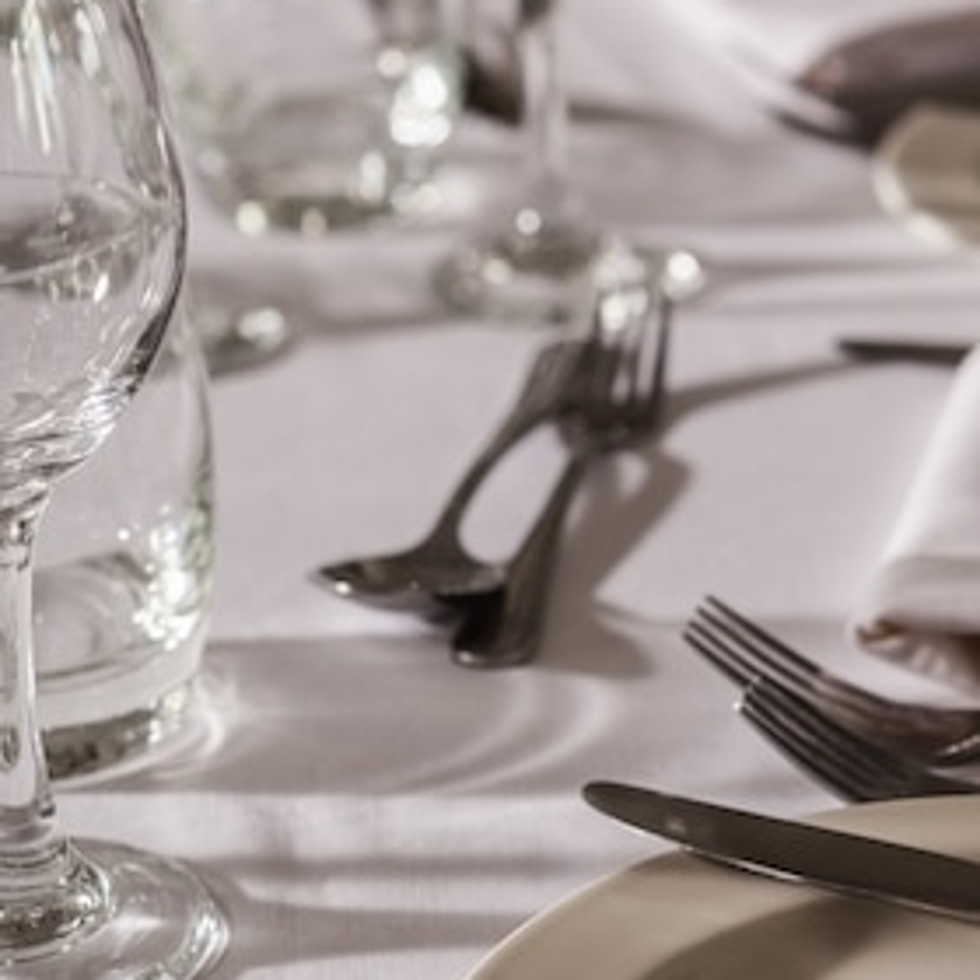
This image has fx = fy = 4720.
Operator: The wine glass base near (x=561, y=278) — how long is it in metres?
Robot: 0.064 m
Operator: Any idea how far the wine glass base near (x=561, y=278) is from the dinner fork near (x=586, y=439) in metres?
Robot: 0.098 m
Operator: i need the depth for the wine glass base near (x=561, y=278)
Answer in metres.
Robot: 1.154 m
